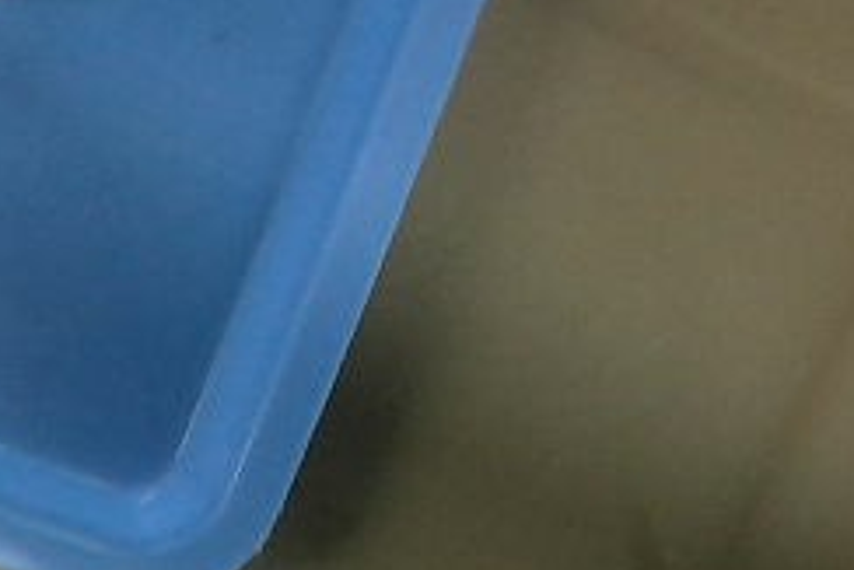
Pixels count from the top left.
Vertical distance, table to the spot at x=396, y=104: 4.4 cm
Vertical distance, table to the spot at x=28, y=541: 5.4 cm
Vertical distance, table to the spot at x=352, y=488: 0.0 cm
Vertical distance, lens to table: 42.9 cm
